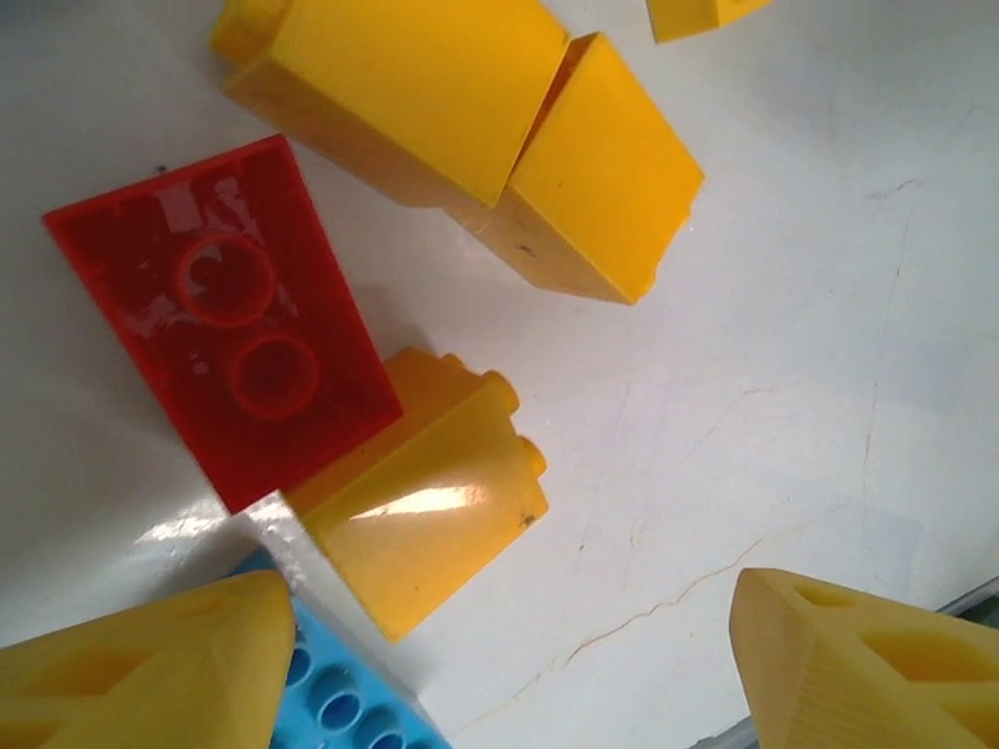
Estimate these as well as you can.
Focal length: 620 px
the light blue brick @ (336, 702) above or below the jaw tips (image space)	below
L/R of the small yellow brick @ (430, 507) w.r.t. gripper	left
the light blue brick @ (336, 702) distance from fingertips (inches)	2
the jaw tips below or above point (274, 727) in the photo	above
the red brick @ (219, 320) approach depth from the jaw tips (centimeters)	1
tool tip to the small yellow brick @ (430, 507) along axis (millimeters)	14
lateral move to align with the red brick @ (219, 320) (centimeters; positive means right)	-4
